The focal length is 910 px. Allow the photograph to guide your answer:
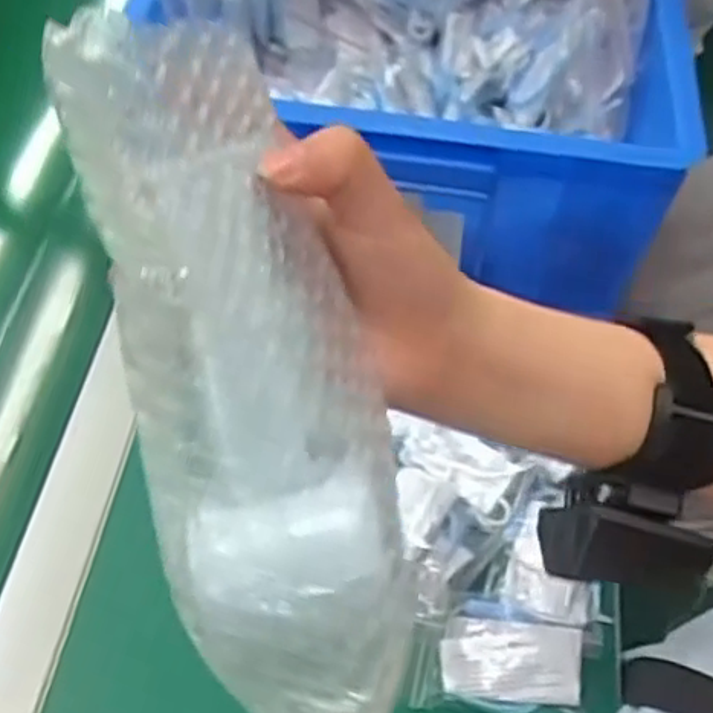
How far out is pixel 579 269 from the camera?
62.5 cm

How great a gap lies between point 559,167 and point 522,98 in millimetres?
131

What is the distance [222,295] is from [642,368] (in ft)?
0.594

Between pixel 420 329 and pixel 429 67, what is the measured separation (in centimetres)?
40.9

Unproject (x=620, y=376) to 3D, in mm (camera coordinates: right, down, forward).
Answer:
(97, 7, 332)

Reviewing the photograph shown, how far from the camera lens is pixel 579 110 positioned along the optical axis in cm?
60.7

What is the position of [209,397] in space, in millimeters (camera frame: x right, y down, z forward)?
(-36, 10, 222)

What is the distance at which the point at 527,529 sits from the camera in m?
0.522

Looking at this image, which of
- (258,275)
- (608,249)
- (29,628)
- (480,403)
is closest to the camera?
(258,275)

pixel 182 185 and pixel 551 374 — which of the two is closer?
pixel 182 185

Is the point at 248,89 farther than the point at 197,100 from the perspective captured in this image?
Yes

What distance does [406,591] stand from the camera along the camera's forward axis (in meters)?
0.264

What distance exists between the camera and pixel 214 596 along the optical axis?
0.253 meters

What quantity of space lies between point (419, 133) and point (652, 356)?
0.700ft

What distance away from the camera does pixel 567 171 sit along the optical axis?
516 mm

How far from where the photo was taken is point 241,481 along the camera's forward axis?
23.5cm

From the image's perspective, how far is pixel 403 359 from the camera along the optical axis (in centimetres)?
29.6

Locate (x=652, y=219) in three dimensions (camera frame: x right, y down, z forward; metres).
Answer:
(0.187, -0.087, 0.566)

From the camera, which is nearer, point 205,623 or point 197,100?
point 197,100

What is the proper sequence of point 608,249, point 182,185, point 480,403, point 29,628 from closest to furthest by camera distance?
point 182,185 → point 480,403 → point 29,628 → point 608,249

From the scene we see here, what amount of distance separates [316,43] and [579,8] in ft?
0.578

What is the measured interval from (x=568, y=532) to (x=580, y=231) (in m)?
0.294

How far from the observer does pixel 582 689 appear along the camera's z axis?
0.482 m
